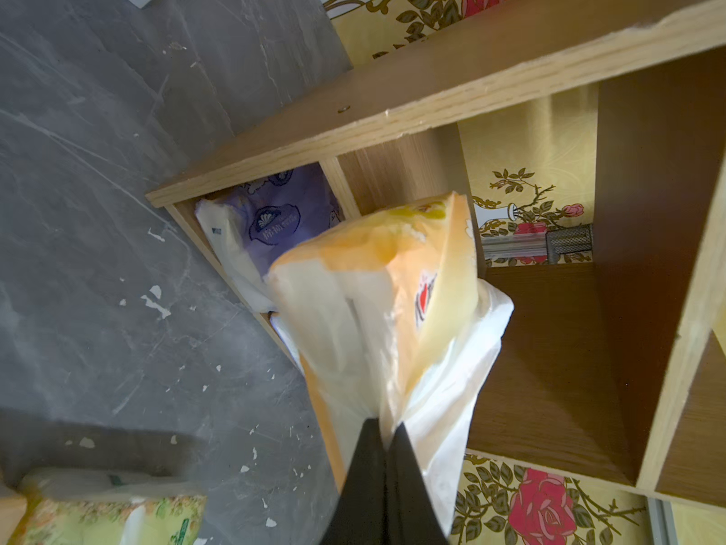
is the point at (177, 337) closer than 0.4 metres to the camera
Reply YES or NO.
YES

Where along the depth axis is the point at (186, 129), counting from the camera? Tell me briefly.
Along the camera's viewing axis, the point at (186, 129) is 0.262 metres out.

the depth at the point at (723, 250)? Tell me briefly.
The point at (723, 250) lies at roughly 0.108 metres from the camera.

